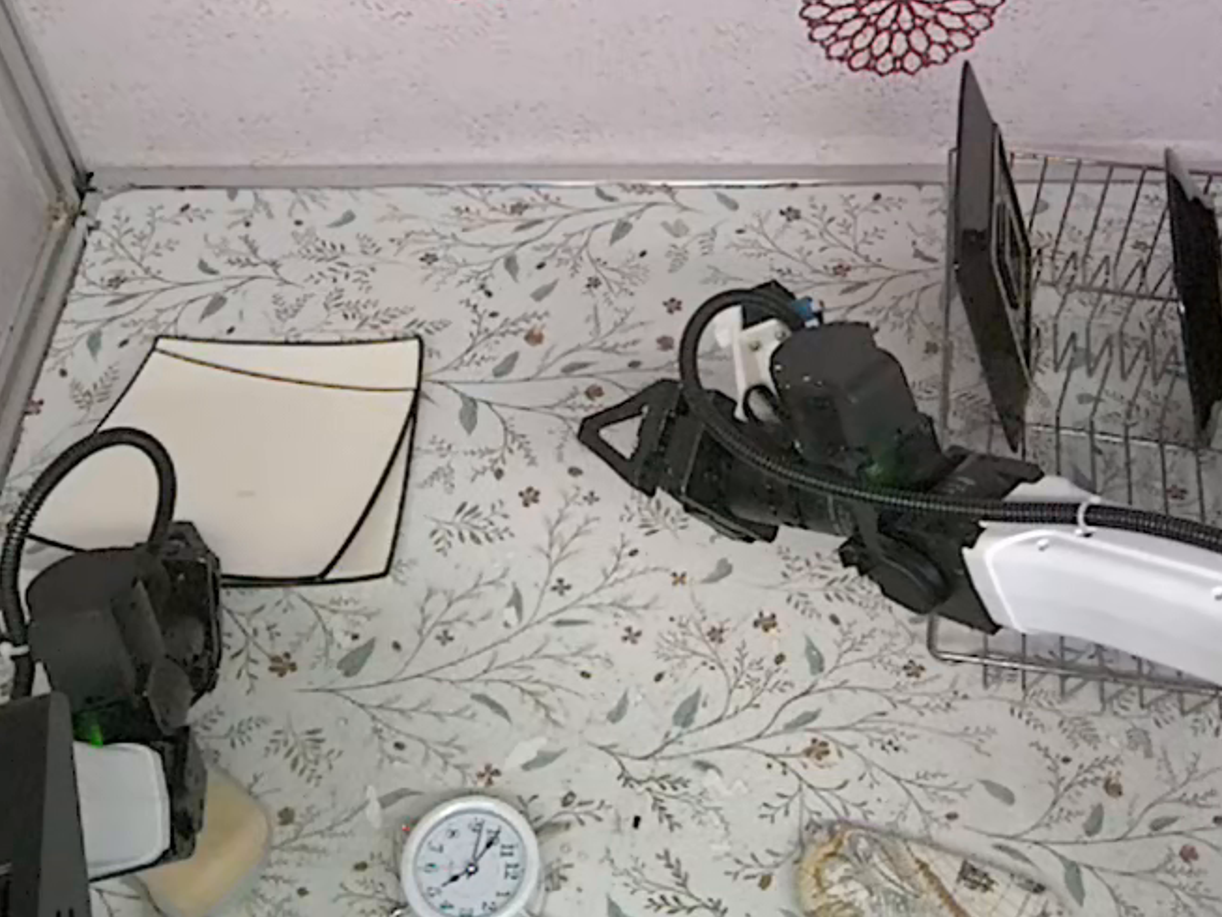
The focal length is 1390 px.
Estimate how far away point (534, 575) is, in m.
0.992
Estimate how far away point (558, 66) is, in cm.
119.2
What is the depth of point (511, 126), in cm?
124.0
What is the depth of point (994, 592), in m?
0.653
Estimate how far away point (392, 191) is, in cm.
123.3
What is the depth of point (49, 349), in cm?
112.2
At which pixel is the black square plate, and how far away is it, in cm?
(990, 257), 92.2 cm
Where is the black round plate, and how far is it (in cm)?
(1196, 231), 95.3 cm
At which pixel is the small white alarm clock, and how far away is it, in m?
(472, 874), 0.822 m
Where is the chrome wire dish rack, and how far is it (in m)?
(1114, 418), 1.077 m
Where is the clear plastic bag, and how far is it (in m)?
(921, 910), 0.815 m
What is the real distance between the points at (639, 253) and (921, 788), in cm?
49.6
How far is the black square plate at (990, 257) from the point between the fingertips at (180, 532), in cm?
57.3
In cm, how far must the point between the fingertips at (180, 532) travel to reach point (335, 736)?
17.2
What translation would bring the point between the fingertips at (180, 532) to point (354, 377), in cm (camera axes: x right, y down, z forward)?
8.6, -9.8, 13.8
